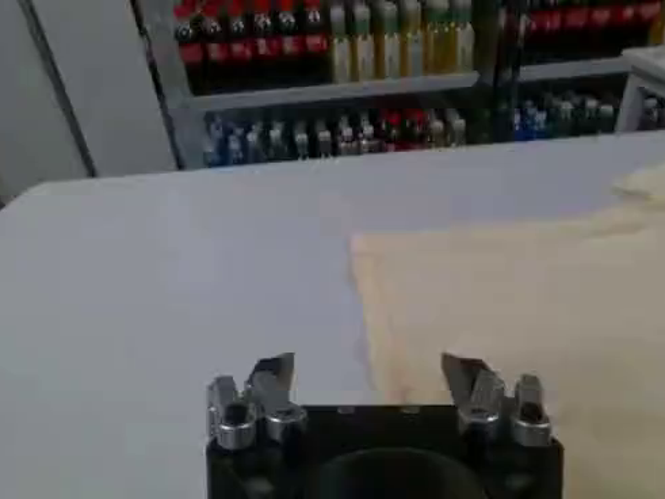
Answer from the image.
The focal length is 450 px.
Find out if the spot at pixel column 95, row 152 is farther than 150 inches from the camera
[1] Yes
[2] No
[2] No
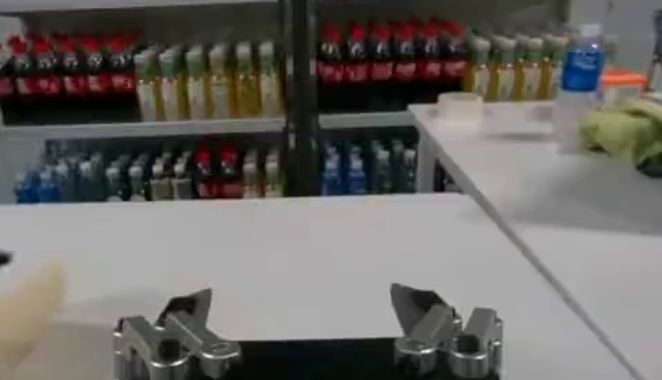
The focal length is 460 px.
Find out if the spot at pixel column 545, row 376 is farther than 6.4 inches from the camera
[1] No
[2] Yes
[2] Yes
